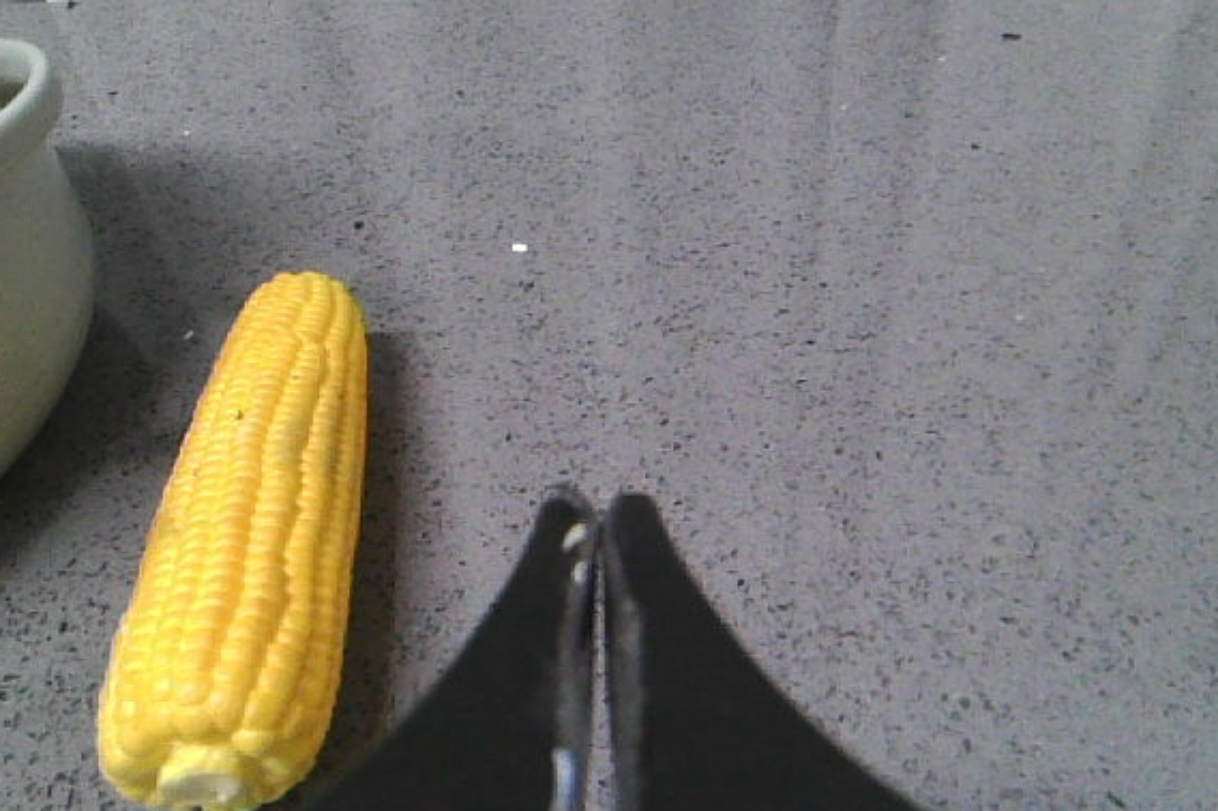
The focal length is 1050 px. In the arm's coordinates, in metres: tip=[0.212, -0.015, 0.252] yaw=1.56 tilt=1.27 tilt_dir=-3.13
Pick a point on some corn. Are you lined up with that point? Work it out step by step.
Corn: at (245, 541)
Where the gripper would land if lowered vertically: below the picture
Error right in the picture ≈ -0.086 m
Error up in the picture ≈ 0.082 m
Picture right, in the arm's axes = (cos(yaw), sin(yaw)) = (cos(1.56), sin(1.56)) = (0.011, 1.000)
Picture up, in the arm's axes = (-sin(yaw), cos(yaw)) = (-1.000, 0.011)
Move = error right × picture right + error up × picture up = -0.086 × (0.011, 1.000) + 0.082 × (-1.000, 0.011) = (-0.083, -0.085) m
Goal = tip + move = (0.212, -0.015) + (-0.083, -0.085) = (0.129, -0.100) m
Length of the move = √((-0.083)² + (-0.085)²) = 0.119 m
Lined up (within 0.02 m)? 0.119 ≥ 0.02, so no
